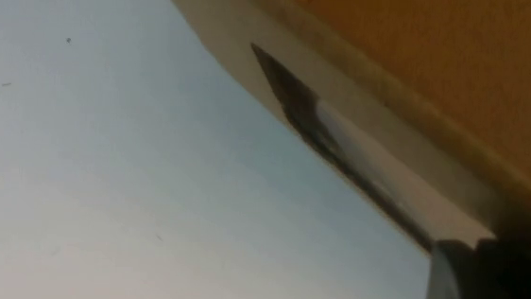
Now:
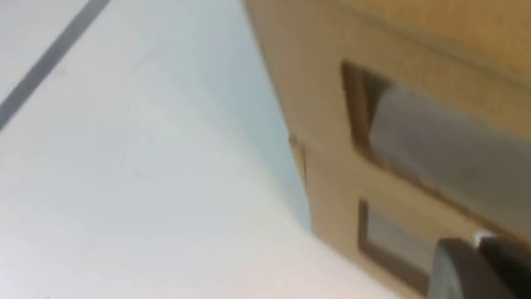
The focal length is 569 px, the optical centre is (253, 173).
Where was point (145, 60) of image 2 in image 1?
out of view
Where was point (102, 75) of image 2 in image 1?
out of view
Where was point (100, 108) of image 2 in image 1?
out of view
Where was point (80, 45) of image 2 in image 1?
out of view
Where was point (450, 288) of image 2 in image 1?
on the gripper
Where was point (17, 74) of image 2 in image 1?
out of view
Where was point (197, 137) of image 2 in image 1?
out of view
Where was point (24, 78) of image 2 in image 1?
out of view
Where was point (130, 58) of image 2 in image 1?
out of view
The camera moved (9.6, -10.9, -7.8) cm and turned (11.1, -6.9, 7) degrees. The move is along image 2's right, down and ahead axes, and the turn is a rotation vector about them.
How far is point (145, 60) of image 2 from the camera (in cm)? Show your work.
In image 1: out of view, so can't triangulate
Depth by eye ~ 65.7 cm
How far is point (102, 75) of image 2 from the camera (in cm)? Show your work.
In image 1: out of view, so can't triangulate
Depth by eye ~ 66.1 cm
